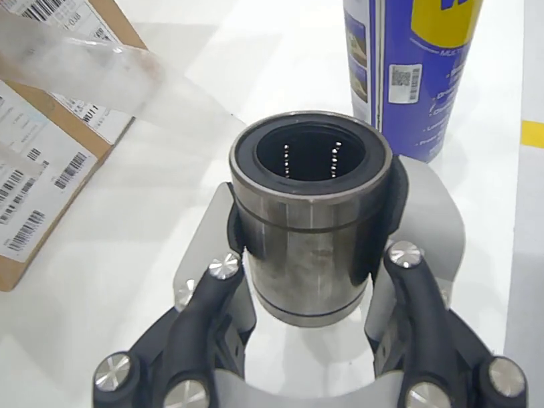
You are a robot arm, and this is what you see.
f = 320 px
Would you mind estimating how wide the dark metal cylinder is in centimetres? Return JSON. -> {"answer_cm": 4.3}
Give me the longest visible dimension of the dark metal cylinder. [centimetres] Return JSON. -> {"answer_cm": 7.7}
